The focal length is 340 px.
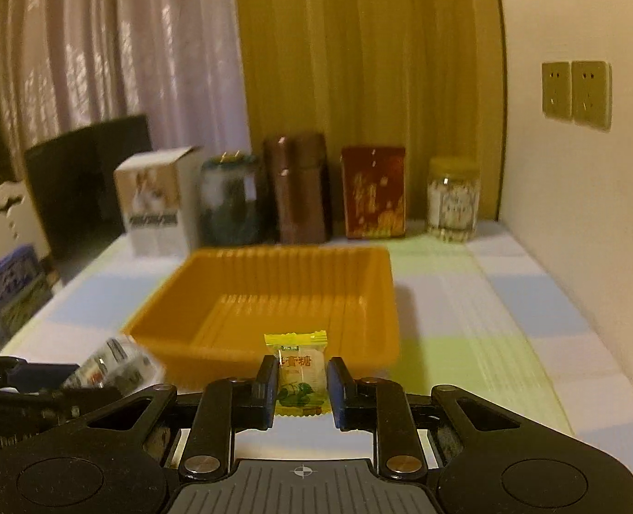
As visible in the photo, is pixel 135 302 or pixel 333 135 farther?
pixel 333 135

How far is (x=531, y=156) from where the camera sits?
0.504 m

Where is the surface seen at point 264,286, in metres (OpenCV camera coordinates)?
(-0.070, 0.040, 0.464)

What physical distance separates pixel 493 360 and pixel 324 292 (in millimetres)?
230

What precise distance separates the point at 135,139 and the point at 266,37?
21.81 inches

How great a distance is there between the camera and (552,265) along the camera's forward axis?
462 mm

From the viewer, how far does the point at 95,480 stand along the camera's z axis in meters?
0.041

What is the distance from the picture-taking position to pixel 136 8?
1137mm

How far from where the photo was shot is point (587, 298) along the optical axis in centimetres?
36.5

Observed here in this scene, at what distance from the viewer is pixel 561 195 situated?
16.79 inches

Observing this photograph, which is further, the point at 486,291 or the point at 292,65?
the point at 292,65

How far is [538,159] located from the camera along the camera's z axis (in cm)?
48.2

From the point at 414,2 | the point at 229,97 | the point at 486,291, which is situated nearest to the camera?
the point at 486,291

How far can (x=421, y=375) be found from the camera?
32.1 cm

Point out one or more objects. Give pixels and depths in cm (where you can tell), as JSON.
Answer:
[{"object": "small yellow candy", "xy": [299, 374]}, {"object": "yellow lid", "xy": [455, 167], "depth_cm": 54.1}, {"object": "dark jar", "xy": [232, 199], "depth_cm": 57.3}, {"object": "brown canister", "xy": [299, 190], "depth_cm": 56.8}, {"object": "red tin", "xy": [374, 192], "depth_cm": 56.9}]

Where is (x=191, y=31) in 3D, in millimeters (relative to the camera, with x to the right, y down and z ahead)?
(-540, -1019, 1224)

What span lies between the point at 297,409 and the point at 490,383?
265 mm

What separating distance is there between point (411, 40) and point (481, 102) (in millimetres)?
177
